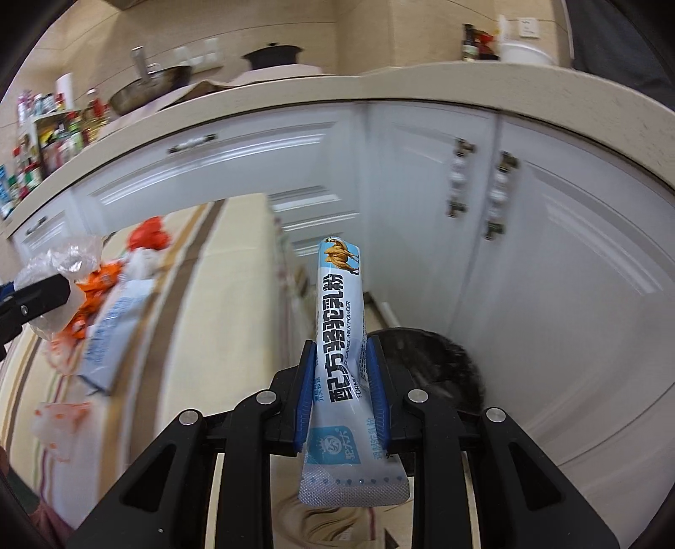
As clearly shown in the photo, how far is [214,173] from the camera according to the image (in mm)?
514

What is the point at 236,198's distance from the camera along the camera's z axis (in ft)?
1.403

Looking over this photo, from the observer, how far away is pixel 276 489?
107mm

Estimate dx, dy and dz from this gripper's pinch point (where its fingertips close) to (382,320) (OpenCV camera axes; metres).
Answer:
(0.150, 0.098, 0.806)

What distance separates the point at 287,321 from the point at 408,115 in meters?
0.418

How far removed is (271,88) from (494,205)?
0.488m

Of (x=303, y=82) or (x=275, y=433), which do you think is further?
(x=303, y=82)

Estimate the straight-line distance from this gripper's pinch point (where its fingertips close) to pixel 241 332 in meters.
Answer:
0.096

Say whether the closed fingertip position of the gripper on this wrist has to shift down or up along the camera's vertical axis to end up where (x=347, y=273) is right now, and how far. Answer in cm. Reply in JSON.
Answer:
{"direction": "up", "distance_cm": 4.2}

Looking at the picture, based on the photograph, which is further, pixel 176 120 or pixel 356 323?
pixel 176 120

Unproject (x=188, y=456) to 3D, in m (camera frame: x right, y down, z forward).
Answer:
(-0.041, 0.046, 0.049)

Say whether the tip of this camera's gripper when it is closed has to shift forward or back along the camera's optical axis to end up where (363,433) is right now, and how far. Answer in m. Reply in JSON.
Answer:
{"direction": "back", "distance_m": 0.049}

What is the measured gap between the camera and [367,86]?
1.481 ft

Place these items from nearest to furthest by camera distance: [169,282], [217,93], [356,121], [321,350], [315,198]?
[321,350] < [169,282] < [217,93] < [356,121] < [315,198]

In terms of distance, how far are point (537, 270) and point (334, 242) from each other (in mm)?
260

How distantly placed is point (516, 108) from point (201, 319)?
1.202ft

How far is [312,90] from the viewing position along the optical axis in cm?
45.2

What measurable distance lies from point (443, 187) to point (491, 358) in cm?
28.8

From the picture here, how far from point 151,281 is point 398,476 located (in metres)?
0.269

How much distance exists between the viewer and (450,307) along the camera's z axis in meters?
0.451

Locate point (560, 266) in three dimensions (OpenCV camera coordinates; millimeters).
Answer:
(243, -19, 209)

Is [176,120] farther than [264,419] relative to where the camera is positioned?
Yes

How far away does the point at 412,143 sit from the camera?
0.419 metres

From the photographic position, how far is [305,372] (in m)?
0.093

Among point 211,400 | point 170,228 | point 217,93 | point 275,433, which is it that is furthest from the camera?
point 217,93

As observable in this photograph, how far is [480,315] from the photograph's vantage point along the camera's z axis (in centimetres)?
37.1

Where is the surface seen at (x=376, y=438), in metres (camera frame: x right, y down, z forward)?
(0.013, 0.054, 0.078)
